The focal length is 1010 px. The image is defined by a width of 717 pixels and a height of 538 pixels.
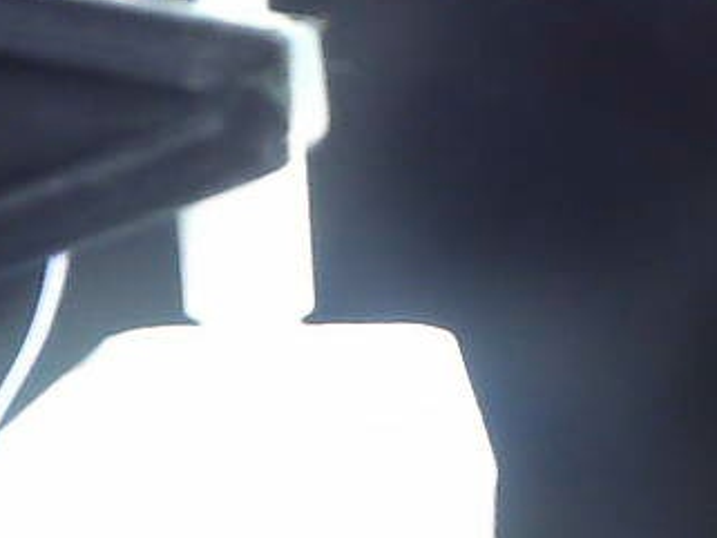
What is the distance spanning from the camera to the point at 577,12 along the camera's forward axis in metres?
0.32

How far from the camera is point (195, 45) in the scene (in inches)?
2.97

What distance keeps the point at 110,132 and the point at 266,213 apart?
0.02 metres

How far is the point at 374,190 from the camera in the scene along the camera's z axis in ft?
1.25

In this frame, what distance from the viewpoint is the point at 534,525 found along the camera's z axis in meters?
0.42

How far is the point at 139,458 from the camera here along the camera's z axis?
2.62 inches

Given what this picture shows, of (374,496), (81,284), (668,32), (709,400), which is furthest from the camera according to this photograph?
(81,284)

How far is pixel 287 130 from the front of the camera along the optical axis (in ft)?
0.25

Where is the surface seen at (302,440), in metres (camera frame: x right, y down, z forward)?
(-0.004, 0.011, 0.067)

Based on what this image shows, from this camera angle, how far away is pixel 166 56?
0.08 metres

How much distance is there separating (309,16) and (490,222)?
97mm

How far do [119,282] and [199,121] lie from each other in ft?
1.26

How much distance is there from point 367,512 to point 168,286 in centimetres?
38.2

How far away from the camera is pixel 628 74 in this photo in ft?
1.07

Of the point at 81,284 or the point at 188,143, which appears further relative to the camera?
the point at 81,284

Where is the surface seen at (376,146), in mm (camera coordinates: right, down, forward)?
(7, -45, 373)

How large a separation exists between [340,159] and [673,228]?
0.402 feet

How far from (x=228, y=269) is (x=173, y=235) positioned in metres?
0.34

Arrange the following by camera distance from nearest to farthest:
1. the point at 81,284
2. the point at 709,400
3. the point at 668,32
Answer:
the point at 668,32 < the point at 709,400 < the point at 81,284

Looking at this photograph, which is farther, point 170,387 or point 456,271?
point 456,271

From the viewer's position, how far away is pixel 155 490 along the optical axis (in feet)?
0.21

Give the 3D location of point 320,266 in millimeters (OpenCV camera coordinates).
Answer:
(-15, -1, 405)

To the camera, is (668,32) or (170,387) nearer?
(170,387)
